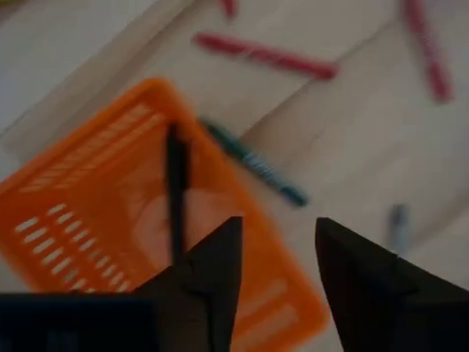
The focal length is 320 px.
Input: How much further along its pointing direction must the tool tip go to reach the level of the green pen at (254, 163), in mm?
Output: 98
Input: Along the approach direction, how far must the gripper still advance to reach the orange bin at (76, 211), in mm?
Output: 83
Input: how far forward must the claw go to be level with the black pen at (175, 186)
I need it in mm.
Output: 88
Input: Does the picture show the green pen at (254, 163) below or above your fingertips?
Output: above
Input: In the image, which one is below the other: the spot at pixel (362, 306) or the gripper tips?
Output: the spot at pixel (362, 306)
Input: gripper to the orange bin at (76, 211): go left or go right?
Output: left
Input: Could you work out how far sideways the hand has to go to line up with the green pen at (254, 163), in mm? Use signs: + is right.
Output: -10
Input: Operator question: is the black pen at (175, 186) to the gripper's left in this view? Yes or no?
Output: yes
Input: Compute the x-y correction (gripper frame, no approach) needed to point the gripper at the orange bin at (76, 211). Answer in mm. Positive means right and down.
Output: (-122, 32)
